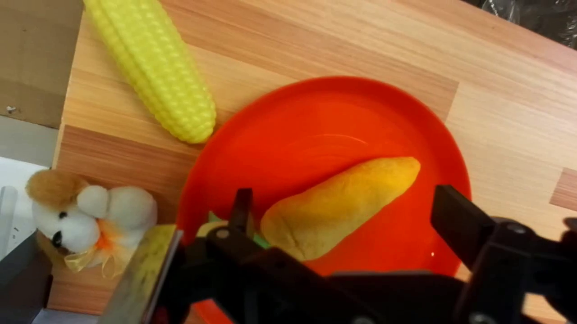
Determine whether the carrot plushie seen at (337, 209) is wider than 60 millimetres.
No.
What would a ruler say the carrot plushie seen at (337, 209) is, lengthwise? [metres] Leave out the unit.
0.105
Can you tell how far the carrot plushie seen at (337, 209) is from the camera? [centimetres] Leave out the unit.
19.1
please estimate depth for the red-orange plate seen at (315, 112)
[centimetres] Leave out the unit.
20.3
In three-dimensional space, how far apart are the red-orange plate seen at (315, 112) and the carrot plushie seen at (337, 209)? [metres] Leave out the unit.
0.060
